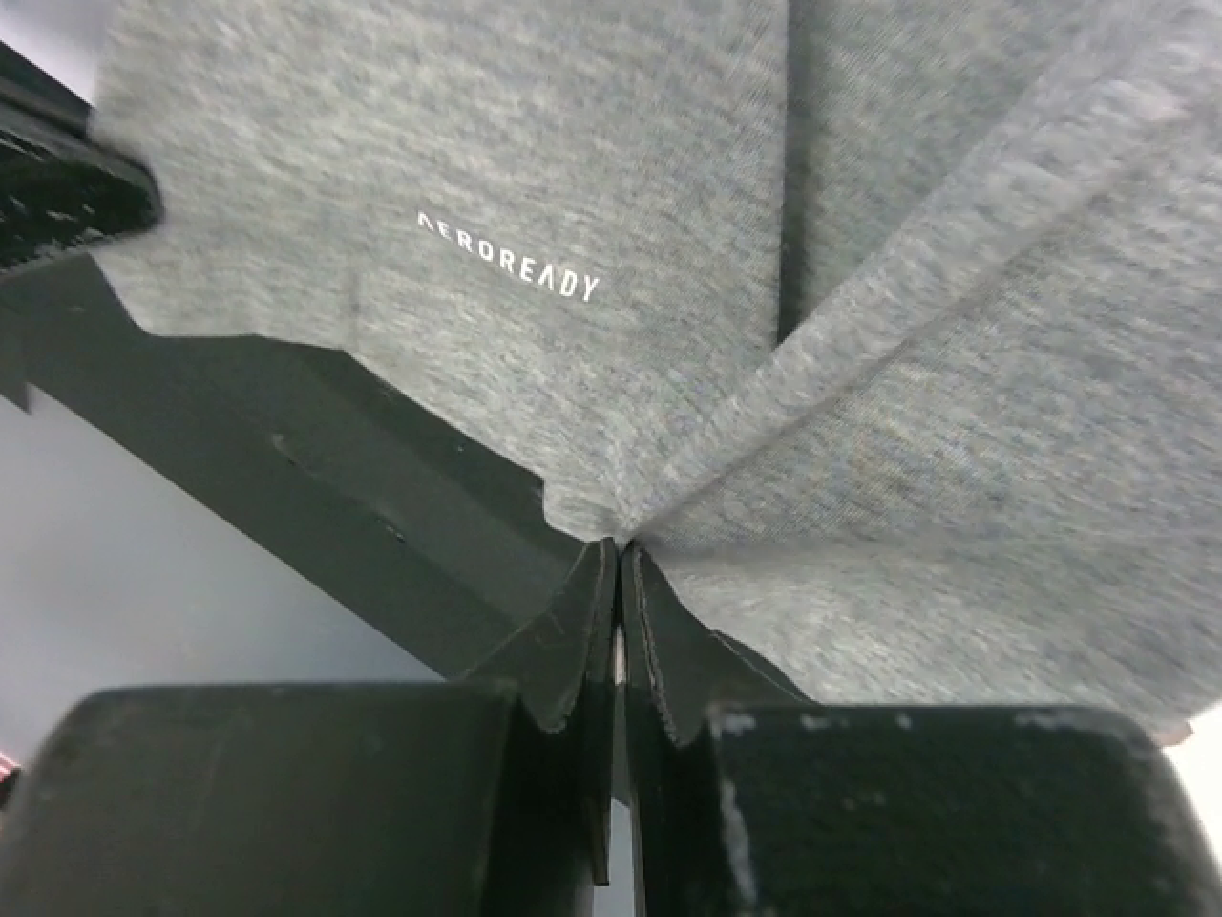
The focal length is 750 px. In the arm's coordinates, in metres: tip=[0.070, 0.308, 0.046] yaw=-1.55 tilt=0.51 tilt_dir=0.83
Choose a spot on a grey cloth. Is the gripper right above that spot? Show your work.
Grey cloth: pixel (948, 495)
Where the gripper would land: (655, 506)
Gap right in the picture: about 0.058 m
Gap up in the picture: about 0.014 m
Picture right, in the arm's axes = (cos(yaw), sin(yaw)) = (cos(-1.55), sin(-1.55)) = (0.021, -1.000)
Picture up, in the arm's axes = (-sin(yaw), cos(yaw)) = (1.000, 0.021)
Move = gap right * picture right + gap up * picture up = 0.058 * (0.021, -1.000) + 0.014 * (1.000, 0.021) = (0.015, -0.058) m
Goal = tip + move = (0.070, 0.308) + (0.015, -0.058) = (0.085, 0.250) m
Length of the move = sqrt(0.015^2 + (-0.058)^2) = 0.060 m
Lined up (within 0.02 m)? 0.060 >= 0.02, so no
